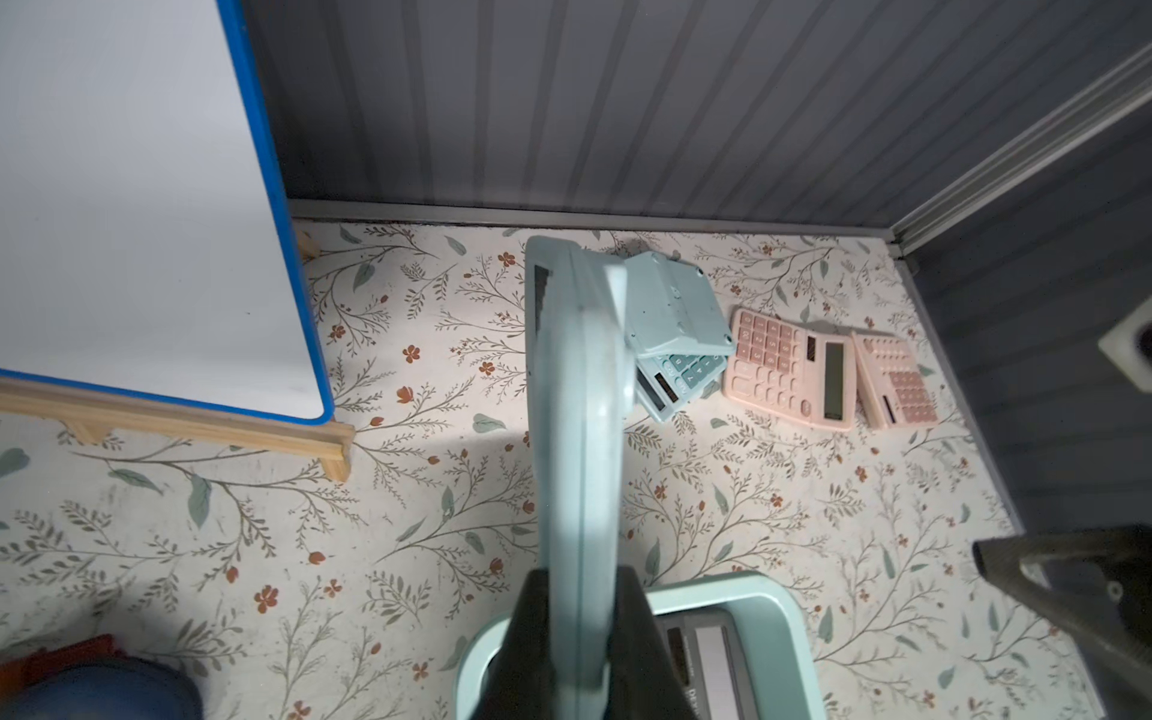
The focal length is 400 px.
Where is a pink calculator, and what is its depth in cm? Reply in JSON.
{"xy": [789, 373], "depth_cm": 47.7}
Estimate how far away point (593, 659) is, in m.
0.07
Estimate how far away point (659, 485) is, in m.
0.41
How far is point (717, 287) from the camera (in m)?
0.52
